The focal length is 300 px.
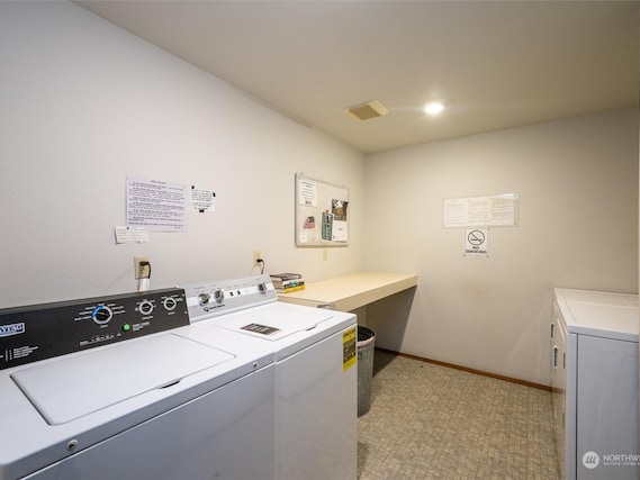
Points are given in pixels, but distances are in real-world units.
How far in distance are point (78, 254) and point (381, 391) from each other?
236cm

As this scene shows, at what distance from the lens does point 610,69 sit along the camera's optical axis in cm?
183

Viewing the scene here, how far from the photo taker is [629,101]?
2259mm

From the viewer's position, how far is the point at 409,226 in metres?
3.27

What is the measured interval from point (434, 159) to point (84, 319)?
3082 millimetres

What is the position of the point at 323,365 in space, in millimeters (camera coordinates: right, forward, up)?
(11, 1286, -532)

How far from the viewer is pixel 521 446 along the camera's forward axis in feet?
6.39

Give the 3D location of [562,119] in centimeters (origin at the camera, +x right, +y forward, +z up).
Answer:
(197, 258, 98)

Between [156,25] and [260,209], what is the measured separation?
112cm

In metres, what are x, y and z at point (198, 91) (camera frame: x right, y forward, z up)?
(-0.70, 1.72, 0.86)

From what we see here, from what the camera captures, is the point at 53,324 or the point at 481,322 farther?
the point at 481,322

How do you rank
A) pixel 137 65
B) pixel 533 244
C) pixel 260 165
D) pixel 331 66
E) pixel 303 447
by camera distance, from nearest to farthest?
pixel 303 447 < pixel 137 65 < pixel 331 66 < pixel 260 165 < pixel 533 244

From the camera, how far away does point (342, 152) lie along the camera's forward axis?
3110mm

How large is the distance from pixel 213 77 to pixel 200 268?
115cm

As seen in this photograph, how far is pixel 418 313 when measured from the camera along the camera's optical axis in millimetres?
3235

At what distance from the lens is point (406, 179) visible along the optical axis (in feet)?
10.8

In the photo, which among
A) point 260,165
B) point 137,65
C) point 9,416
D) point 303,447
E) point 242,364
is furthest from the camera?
point 260,165

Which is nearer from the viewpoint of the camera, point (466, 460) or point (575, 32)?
point (575, 32)

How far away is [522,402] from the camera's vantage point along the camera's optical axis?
2.45m

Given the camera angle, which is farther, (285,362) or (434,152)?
(434,152)

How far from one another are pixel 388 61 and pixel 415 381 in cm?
253

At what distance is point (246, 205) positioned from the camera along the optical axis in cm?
200

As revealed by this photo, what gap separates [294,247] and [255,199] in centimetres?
55
